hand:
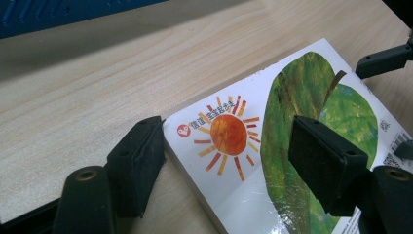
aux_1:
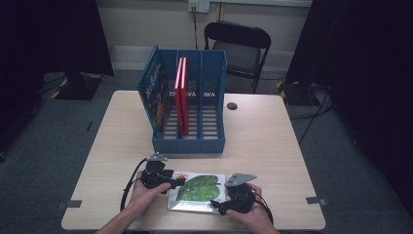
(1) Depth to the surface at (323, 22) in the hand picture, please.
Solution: 25.0 cm
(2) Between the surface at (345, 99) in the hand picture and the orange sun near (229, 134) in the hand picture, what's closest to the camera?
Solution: the orange sun near (229, 134) in the hand picture
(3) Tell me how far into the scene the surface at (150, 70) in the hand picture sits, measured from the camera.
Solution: 12.7 cm
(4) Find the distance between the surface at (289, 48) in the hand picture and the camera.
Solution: 19.7 cm
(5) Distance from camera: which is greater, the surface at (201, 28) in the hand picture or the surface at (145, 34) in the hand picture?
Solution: the surface at (201, 28) in the hand picture
